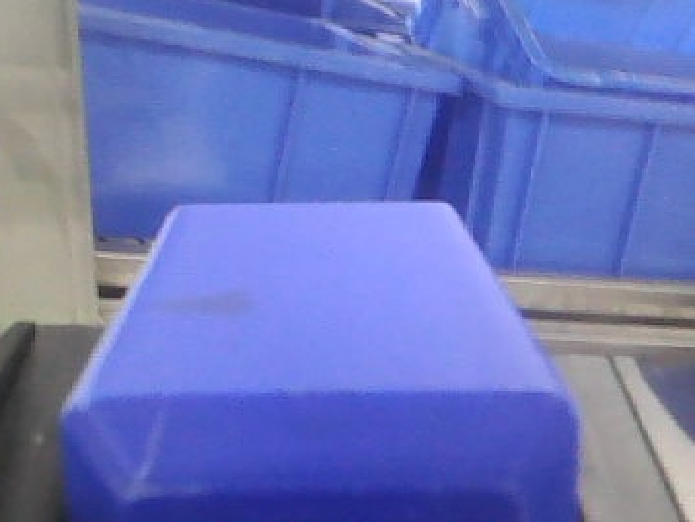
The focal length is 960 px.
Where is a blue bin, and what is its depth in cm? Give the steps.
Location: (318, 447)
Opposite edges: (65, 456), (577, 456)
Size in the image = 577 - 65 = 512 px
Actual size: about 4.0 cm
Depth = focal length * actual size / size in the image = 960 * 4.0 / 512 = 7.5 cm
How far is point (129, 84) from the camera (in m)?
0.702
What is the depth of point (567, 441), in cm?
7.5
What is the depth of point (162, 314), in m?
0.093
